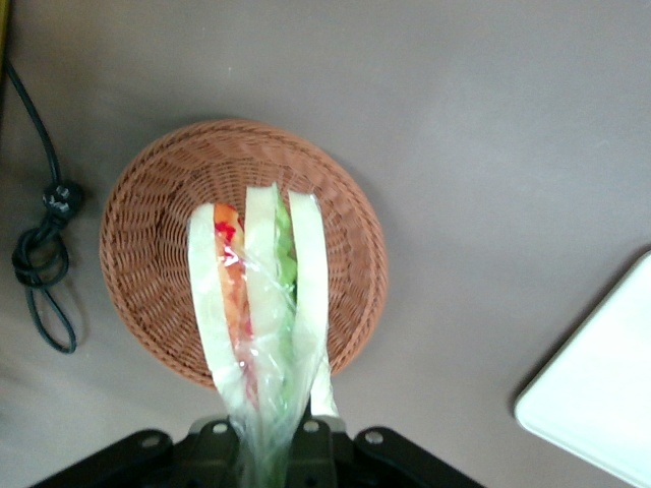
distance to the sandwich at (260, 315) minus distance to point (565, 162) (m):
-0.251
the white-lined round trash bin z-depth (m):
not in view
